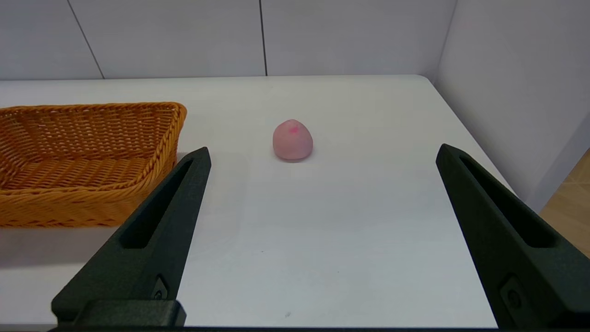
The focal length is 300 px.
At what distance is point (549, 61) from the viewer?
36.9 cm

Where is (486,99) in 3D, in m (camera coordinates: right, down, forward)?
(0.319, -0.114, 0.495)

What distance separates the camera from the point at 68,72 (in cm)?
69.8

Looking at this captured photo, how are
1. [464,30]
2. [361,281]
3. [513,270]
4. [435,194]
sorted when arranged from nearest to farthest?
[513,270] → [361,281] → [435,194] → [464,30]

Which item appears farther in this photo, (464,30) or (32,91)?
(32,91)

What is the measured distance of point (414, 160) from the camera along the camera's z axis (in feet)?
1.398

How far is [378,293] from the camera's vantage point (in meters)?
0.273

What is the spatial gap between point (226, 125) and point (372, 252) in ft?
1.085

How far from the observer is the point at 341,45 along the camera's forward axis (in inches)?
25.23

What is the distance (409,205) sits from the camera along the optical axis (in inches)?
14.13

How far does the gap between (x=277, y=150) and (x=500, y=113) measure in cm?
35.1

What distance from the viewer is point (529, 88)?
401 millimetres

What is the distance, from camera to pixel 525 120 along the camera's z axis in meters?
0.409

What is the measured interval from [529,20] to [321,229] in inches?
15.80

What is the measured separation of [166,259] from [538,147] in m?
0.468

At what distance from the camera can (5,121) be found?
410 mm

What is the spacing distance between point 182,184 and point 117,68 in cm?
73.6

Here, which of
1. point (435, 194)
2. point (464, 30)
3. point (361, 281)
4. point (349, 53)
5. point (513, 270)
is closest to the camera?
point (513, 270)

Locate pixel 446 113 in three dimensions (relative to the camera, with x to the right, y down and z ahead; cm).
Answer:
(27.1, -9.8, 53.2)

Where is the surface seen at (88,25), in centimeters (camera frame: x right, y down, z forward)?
(-43.9, -30.2, 62.7)

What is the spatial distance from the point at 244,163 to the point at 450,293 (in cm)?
29.6

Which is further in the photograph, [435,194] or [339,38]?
[339,38]

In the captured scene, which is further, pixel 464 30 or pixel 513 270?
pixel 464 30
